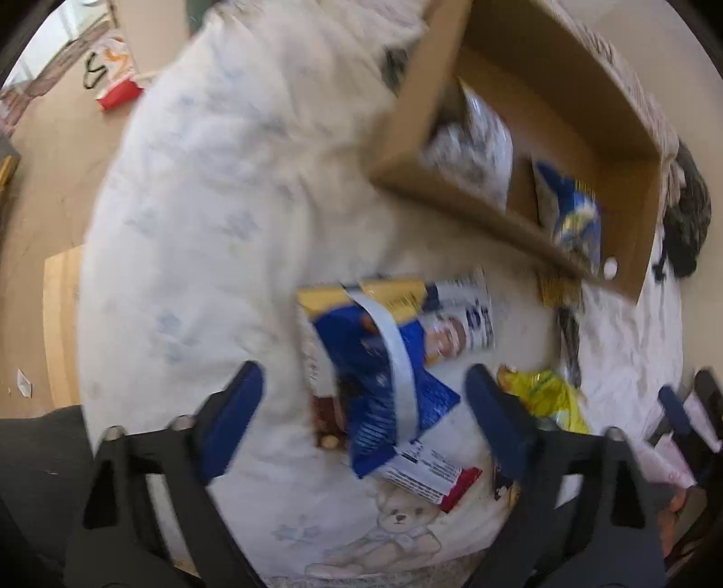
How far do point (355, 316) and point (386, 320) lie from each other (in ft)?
0.047

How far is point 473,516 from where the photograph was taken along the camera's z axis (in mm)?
167

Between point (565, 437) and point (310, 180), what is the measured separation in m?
0.197

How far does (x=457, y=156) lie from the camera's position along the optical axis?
14.3 centimetres

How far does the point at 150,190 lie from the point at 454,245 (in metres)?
0.235

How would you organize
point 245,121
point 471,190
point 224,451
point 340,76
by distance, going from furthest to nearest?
1. point 340,76
2. point 245,121
3. point 471,190
4. point 224,451

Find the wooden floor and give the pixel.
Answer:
[49, 172]

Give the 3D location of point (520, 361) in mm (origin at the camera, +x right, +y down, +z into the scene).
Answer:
(139, 63, 213)

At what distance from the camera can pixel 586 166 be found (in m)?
0.230

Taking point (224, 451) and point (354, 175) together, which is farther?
point (354, 175)

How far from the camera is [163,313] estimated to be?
0.139 metres

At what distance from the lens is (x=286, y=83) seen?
0.190 meters

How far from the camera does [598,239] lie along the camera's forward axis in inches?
7.35

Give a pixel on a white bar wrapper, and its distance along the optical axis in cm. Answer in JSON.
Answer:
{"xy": [466, 317], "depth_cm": 18.8}

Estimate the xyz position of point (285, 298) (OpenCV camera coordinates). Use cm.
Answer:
(-4.7, 0.5, 16.4)

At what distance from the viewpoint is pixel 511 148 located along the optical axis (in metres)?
0.154

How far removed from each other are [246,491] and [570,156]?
426mm

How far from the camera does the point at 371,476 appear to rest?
0.508 ft

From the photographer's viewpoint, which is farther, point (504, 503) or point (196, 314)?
point (504, 503)
